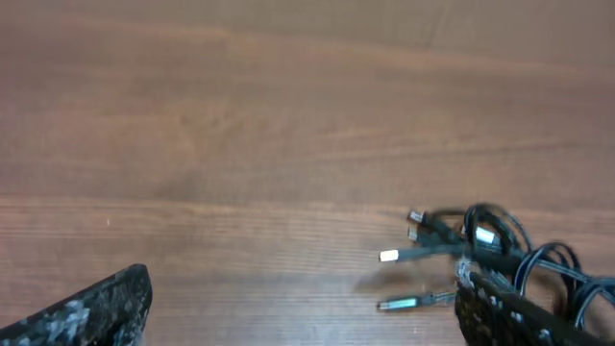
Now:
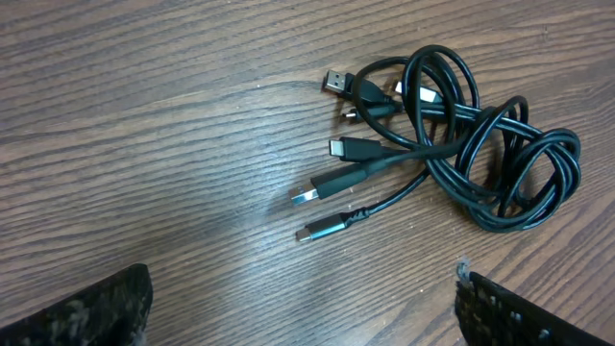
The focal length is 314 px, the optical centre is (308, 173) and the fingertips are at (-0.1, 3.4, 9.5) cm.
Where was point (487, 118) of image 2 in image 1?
[532, 253]
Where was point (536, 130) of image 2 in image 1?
[589, 275]
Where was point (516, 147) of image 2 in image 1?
[576, 290]
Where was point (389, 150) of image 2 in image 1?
[450, 245]
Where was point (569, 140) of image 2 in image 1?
out of view
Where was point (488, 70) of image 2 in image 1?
[546, 237]
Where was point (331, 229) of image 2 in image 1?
[405, 302]
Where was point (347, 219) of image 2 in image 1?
[419, 300]
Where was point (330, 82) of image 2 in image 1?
[412, 215]
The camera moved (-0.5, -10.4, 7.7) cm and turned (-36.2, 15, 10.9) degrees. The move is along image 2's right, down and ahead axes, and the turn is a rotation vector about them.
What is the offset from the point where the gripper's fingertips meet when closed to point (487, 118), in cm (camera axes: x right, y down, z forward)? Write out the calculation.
Match in image 1: (532, 253)
Lens distortion: small
With the camera's turn undone = (532, 253) rotated by (36.2, -15, -10.9) degrees = (428, 14)
Shift in y = 14 - 118 = -104 px
Pixels from centre = 14 - 173 = -159 px
Depth = (focal length · move down - pixels from centre · move ahead) / shift = (314 · (-10.4) - (-159) · 7.7) / (-104) = (-3265.6 - (-1224.3)) / (-104) = -2041.3 / (-104) = 19.6 cm
Right of the camera ≈ 11.3 cm
Down from the camera ≈ -3.5 cm
From the fingertips = (right, down, depth) - fingertips = (11.3, -3.5, 19.6) - (-0.1, 3.4, 9.5) = (11.4, -6.9, 10.1) cm
If I closed now, would that point be between the fingertips? no
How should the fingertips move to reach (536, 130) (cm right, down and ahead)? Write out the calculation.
Match in image 1: (589, 275)
Lens distortion: small
With the camera's turn undone = (589, 275) rotated by (36.2, -15, -10.9) degrees = (469, 27)
Shift in y = 27 - 130 = -103 px
Pixels from centre = 27 - 173 = -146 px
Depth = (focal length · move down - pixels from centre · move ahead) / shift = (314 · (-10.4) - (-146) · 7.7) / (-103) = (-3265.6 - (-1124.2)) / (-103) = -2141.4 / (-103) = 20.8 cm
Right of the camera ≈ 15.3 cm
Down from the camera ≈ -2.9 cm
From the fingertips = (right, down, depth) - fingertips = (15.3, -2.9, 20.8) - (-0.1, 3.4, 9.5) = (15.4, -6.3, 11.3) cm
If I closed now, would that point be between the fingertips? no
